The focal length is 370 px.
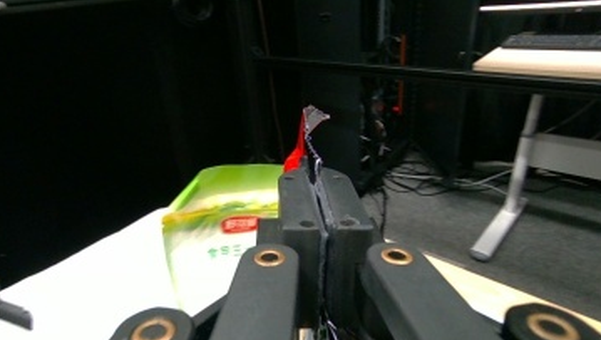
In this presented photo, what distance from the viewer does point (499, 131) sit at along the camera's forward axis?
1.95m

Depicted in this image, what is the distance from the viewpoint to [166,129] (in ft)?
4.57

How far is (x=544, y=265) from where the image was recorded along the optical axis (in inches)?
54.68

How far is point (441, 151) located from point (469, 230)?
1.422 feet

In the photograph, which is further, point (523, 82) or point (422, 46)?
point (422, 46)

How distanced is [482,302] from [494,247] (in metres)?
1.14

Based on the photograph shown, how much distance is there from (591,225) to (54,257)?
2092mm

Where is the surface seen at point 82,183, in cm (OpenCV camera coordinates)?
(-74.0, 4.5, 119.3)

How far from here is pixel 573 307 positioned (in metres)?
1.22

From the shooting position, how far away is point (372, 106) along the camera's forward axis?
1931mm

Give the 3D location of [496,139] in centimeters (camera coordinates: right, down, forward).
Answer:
(103.5, -16.0, 198.1)

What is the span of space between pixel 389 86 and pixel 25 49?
1.67 meters

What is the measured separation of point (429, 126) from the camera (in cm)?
191.8

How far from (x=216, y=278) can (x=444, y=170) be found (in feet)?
5.57

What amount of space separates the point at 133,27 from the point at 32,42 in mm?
311

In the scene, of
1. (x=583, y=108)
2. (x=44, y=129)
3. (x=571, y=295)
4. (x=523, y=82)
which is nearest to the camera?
(x=523, y=82)

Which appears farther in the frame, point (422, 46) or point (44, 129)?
point (422, 46)

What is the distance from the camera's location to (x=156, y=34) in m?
1.27

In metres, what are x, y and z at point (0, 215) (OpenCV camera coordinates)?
(-0.888, 0.134, 1.023)

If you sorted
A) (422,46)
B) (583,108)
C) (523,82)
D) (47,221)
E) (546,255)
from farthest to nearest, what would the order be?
(422,46), (583,108), (546,255), (47,221), (523,82)

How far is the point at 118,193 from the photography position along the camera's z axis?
1304mm

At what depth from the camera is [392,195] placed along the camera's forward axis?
188.2 cm

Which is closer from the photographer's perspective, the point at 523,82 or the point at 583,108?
the point at 523,82
